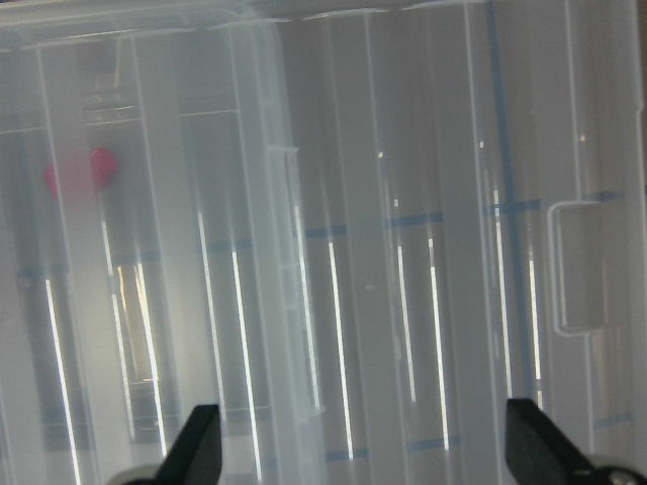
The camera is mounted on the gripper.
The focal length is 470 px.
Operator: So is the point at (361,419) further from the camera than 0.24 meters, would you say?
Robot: yes
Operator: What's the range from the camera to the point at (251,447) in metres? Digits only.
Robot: 0.322
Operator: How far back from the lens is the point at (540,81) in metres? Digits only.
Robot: 0.296
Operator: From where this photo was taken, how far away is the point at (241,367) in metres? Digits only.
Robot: 0.317
